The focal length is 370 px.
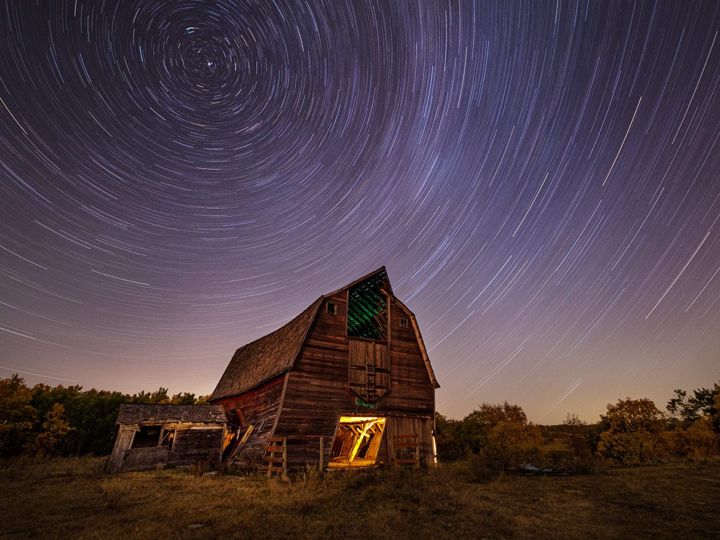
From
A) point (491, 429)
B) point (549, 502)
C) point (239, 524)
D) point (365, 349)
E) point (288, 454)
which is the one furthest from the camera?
point (491, 429)

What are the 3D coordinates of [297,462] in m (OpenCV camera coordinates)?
(-2.68, 8.50, 15.99)

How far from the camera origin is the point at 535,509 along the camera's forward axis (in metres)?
9.69

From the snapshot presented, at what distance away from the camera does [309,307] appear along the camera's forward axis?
21270mm

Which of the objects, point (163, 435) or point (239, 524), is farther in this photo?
point (163, 435)

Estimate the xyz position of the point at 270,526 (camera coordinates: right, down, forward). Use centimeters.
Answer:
(-197, 572, 815)

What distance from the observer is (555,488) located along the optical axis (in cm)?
1275

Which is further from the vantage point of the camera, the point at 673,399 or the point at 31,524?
the point at 673,399

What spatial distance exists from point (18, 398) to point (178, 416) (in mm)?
18590

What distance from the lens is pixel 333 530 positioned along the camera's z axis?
7.82 m

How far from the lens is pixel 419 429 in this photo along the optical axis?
63.1 feet

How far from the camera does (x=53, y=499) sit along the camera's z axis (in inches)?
439

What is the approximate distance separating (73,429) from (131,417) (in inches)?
713

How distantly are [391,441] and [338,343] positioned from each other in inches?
218

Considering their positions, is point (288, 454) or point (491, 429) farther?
point (491, 429)

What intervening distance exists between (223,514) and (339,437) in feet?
58.1

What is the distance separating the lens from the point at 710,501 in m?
9.36

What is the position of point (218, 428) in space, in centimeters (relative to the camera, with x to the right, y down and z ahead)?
(-815, 930, 2145)

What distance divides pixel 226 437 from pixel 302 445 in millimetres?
8118

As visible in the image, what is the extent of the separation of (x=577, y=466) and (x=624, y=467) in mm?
3764

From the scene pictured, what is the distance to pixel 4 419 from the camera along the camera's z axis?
2891 centimetres

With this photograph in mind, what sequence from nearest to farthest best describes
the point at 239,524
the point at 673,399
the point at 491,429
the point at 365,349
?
the point at 239,524 < the point at 365,349 < the point at 491,429 < the point at 673,399

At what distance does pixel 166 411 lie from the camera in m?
20.9
